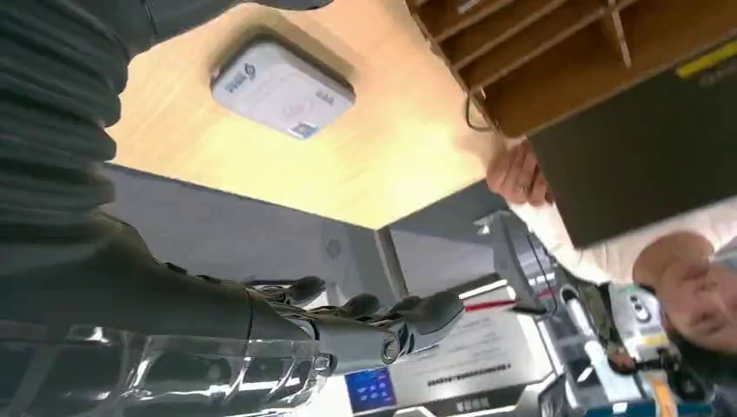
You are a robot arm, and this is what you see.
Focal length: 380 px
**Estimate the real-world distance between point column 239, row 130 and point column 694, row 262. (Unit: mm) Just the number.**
867

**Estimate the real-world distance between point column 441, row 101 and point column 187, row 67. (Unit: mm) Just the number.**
293

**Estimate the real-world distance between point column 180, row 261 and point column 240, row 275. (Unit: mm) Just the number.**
697

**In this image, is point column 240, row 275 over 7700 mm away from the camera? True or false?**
false

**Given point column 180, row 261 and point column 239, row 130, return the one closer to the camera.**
point column 239, row 130

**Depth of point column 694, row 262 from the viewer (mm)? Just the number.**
732

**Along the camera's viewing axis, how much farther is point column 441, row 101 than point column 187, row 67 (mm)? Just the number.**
146

